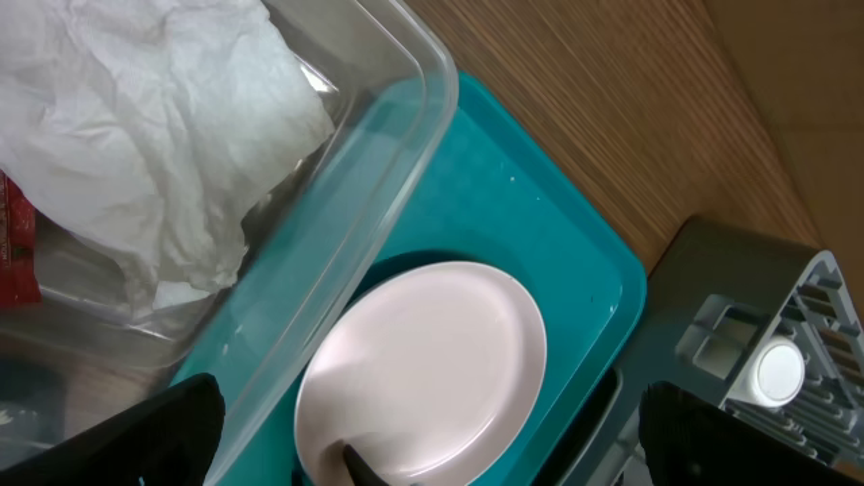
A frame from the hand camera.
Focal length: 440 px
Q: Which way is the red wrapper from the fingertips, left or right, and how far?
(A) right 154 mm
(B) left 154 mm
A: (B) left 154 mm
Q: Estimate the left/right move needed to align the gripper with the plate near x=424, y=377. Give it in millimeters.
A: Left 6 mm.
Q: how far till the fingertips are even with the plate
(A) 164 mm
(B) 59 mm
(C) 117 mm
(D) 83 mm
A: (A) 164 mm
Q: wrist view, how much up or down to line the jaws with the red wrapper (millimeters)?
A: Up 4 mm.
